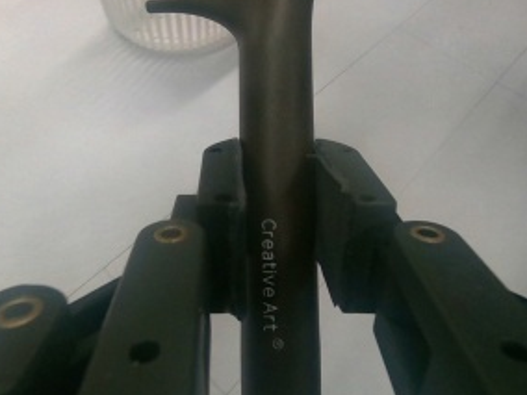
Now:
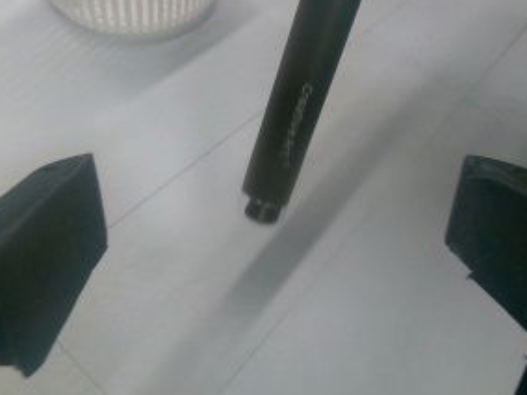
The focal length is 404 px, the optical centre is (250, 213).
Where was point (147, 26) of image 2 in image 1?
[196, 42]
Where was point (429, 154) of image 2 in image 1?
[459, 136]
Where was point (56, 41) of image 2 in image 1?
[122, 61]
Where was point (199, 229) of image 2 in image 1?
hidden
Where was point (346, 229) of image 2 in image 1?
hidden
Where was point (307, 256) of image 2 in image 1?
hidden
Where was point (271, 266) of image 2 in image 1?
hidden
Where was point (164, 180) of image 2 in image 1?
hidden
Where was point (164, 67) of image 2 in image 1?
[212, 76]
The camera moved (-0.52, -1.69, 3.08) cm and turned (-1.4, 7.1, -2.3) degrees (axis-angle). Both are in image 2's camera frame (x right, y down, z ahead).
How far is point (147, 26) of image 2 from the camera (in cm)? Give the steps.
In image 1: (196, 42)
Lens distortion: small
Without the rotation = (196, 42) rotated by (1.4, -7.1, 2.3) degrees = (150, 23)
Parallax in x = 150 − 147 = 3 px, too small to triangulate
Depth ≈ 25.7 cm
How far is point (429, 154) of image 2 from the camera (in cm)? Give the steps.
In image 1: (459, 136)
Lens distortion: small
Without the rotation = (459, 136) rotated by (1.4, -7.1, 2.3) degrees = (403, 137)
Parallax in x = 403 − 429 = -26 px
Pixels from centre = 403 − 250 = 153 px
Depth = (focal length × move right − pixels from centre × move ahead) ÷ parallax = (404 × (-0.52) − 153 × 3.08) ÷ (-26) = (-210.08 − 471.24) ÷ (-26) = -681.32 ÷ (-26) = 26.2 cm
